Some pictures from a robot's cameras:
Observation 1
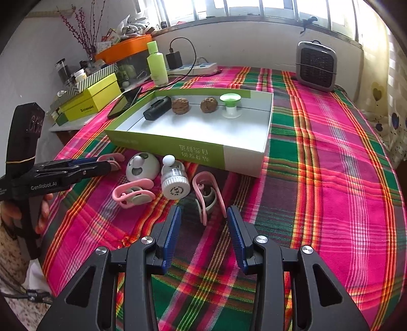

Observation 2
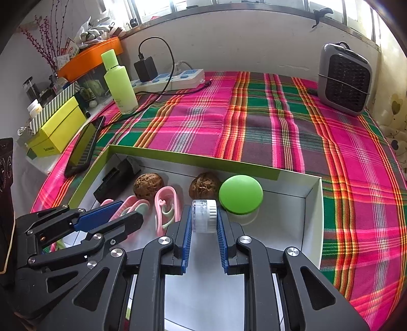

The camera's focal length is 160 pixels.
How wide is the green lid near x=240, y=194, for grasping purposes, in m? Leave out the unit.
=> 0.034
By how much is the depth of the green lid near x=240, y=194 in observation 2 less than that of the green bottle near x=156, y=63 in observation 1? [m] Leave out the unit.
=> 0.260
